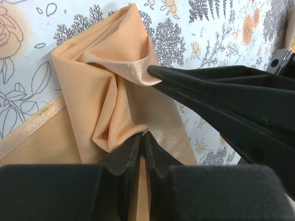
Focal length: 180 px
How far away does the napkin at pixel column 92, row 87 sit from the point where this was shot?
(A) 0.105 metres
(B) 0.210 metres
A
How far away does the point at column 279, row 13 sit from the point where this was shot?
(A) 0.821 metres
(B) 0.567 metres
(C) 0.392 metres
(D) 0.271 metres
C
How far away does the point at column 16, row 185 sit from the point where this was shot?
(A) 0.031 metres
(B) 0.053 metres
A
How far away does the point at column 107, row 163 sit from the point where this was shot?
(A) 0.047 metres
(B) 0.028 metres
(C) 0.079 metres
C
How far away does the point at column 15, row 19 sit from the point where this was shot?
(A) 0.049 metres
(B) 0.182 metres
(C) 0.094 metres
C
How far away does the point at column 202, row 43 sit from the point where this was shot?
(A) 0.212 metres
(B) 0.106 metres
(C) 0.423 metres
A
